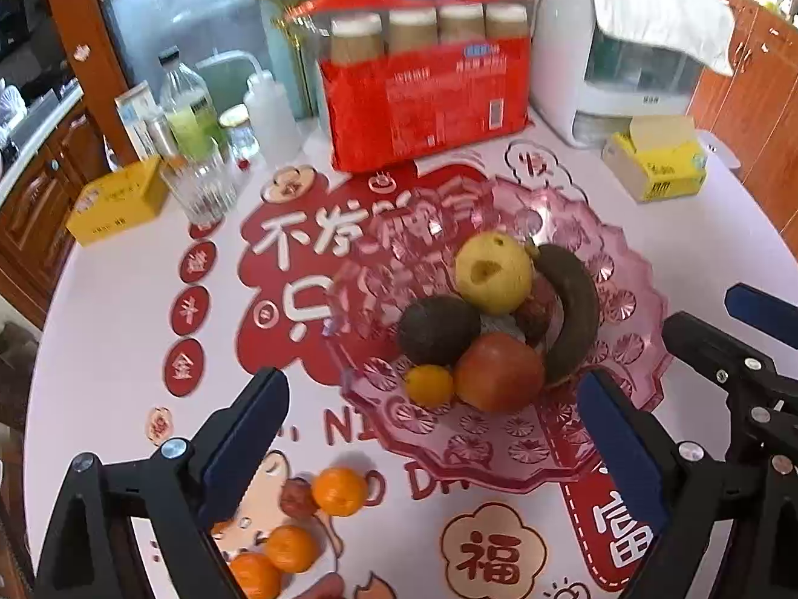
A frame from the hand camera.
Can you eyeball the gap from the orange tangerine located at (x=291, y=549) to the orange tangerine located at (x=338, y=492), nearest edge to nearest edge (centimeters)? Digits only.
2
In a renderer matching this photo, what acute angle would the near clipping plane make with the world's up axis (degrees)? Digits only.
59
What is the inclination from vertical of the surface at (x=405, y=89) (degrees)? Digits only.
5
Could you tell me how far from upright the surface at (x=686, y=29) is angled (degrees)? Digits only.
30
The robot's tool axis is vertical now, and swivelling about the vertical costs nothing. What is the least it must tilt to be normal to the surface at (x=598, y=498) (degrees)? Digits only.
0
